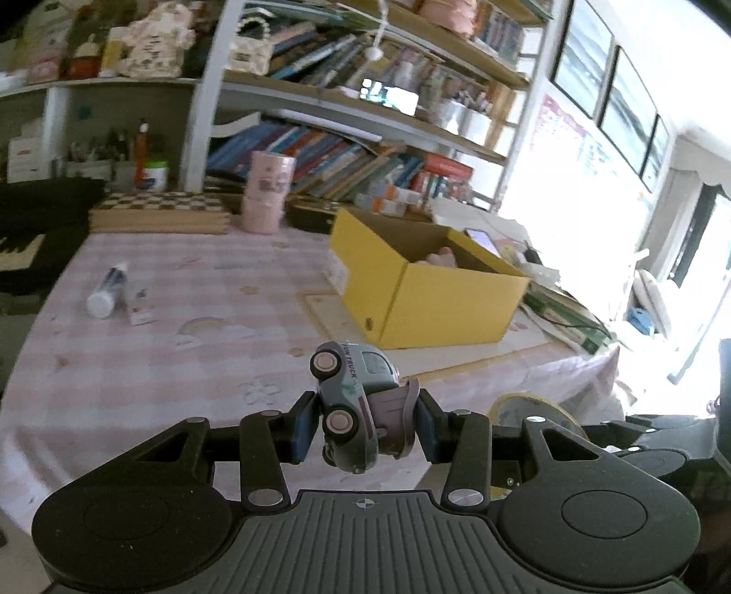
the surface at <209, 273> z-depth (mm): 469
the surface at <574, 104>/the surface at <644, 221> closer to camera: surface at <574, 104>
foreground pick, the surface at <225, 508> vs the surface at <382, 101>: surface at <225, 508>
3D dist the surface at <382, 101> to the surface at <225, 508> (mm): 939
